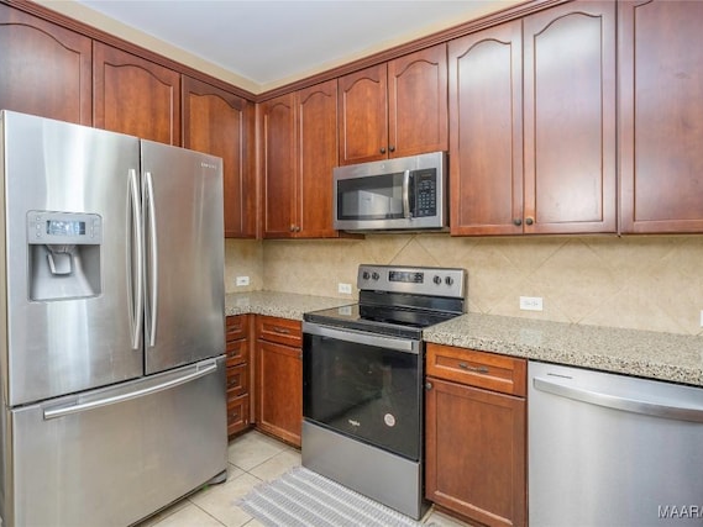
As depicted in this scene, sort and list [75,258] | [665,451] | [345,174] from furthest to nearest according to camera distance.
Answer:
[345,174] > [75,258] > [665,451]

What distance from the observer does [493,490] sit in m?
1.72

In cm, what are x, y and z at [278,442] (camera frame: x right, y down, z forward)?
(-48, 118, 266)

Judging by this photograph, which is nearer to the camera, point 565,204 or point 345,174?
point 565,204

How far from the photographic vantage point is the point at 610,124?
169 centimetres

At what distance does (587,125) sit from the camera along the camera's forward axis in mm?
1743

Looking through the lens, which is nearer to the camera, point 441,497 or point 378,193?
point 441,497

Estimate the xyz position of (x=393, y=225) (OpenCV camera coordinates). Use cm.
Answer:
(23, -21, 226)

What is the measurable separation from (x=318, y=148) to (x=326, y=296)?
106 centimetres

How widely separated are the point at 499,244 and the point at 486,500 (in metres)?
1.25

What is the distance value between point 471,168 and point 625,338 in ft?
3.32

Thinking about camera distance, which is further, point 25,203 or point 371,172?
point 371,172

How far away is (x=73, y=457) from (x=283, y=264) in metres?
1.92

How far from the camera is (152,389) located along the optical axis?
1.81 meters

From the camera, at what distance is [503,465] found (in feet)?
5.53

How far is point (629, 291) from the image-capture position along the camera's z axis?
6.28 ft

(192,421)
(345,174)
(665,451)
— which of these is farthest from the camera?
(345,174)

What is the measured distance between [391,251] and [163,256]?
55.1 inches

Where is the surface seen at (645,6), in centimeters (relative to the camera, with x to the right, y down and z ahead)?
(115, -101, 161)

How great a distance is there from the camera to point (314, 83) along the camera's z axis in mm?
2620

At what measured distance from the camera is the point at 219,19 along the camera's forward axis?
228 cm

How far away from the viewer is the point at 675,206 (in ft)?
5.18

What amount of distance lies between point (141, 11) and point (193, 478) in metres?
2.51
